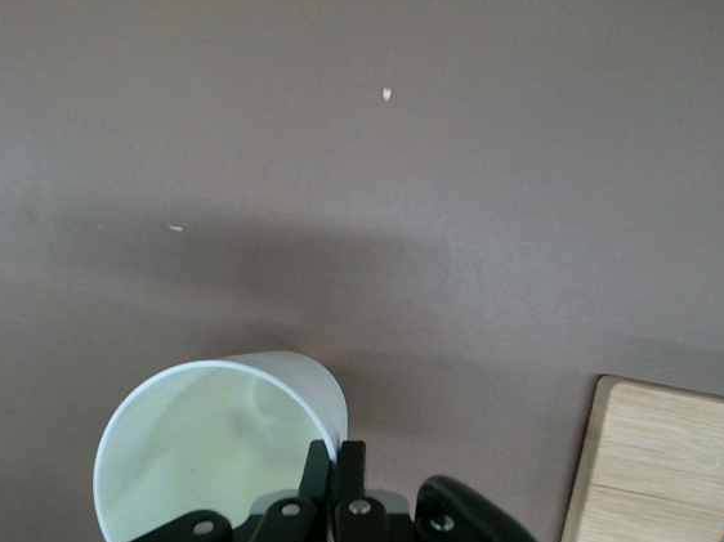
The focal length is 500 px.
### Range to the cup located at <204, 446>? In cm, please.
About 19.3 centimeters

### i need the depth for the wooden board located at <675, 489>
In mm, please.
About 235 millimeters

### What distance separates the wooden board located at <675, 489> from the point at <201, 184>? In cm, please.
About 27.8 centimeters

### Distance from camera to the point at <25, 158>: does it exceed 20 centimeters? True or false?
True

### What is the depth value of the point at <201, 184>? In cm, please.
About 25.3 centimeters

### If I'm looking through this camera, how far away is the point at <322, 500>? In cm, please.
About 12.5 centimeters

